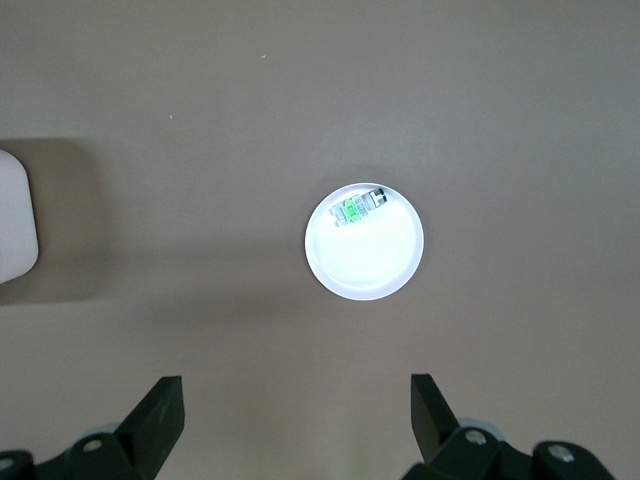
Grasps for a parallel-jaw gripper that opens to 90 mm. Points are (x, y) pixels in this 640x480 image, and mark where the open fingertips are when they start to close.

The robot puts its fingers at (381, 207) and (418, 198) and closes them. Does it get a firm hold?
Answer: No

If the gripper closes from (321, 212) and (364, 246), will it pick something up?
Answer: No

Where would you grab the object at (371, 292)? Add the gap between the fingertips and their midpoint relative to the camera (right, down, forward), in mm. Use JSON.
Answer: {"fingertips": [[394, 213], [412, 198]], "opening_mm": 37, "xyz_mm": [127, -56, 606]}

